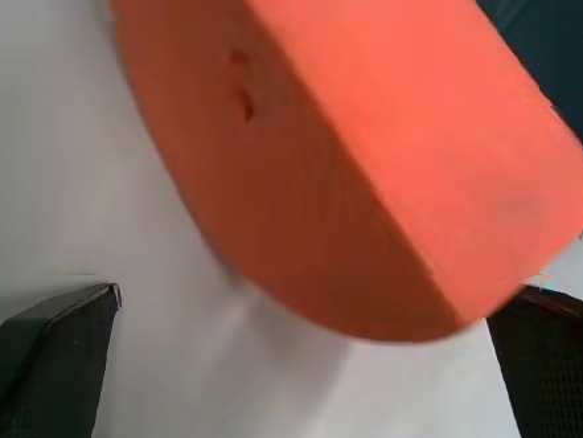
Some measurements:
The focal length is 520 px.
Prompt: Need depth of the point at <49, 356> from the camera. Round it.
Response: From where the picture was taken, the point at <49, 356> is about 7 cm away.

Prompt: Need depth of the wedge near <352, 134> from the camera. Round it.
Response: From where the picture was taken, the wedge near <352, 134> is about 6 cm away.

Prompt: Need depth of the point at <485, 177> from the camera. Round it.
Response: From where the picture was taken, the point at <485, 177> is about 7 cm away.

